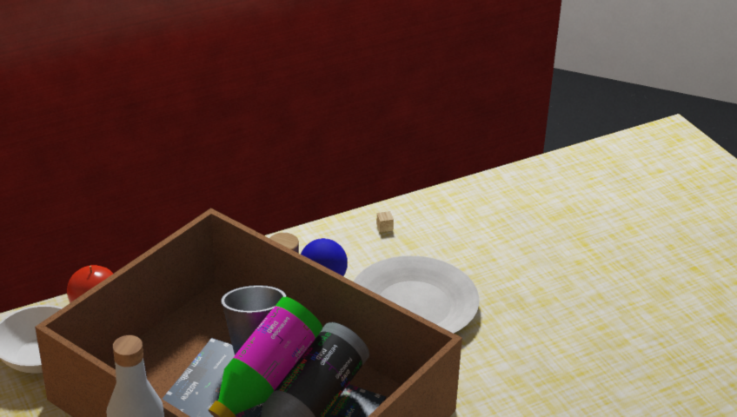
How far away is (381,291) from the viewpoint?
1809 mm

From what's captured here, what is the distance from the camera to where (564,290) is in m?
1.826

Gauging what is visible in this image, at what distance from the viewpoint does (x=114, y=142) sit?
214.2 centimetres

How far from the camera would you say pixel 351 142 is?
238.1 centimetres

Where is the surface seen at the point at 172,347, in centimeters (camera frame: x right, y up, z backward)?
(-25.1, -17.7, -171.4)

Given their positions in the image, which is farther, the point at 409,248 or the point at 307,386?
the point at 409,248

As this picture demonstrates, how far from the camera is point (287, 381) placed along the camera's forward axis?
5.033 feet

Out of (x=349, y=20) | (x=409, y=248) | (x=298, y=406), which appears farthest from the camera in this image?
(x=349, y=20)

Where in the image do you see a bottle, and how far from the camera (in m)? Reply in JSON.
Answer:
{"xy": [266, 358], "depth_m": 1.515}

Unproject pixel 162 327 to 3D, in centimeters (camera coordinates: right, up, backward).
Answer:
(-26.9, -15.5, -174.4)

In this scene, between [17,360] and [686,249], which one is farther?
[686,249]

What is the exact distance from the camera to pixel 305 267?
5.502 feet

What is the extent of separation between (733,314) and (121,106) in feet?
3.220

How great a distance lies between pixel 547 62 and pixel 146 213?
0.804 m

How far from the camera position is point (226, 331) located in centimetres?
174.0

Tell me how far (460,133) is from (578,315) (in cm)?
77.4

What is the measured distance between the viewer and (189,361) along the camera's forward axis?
169.2 centimetres

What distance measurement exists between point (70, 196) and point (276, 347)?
0.762 m
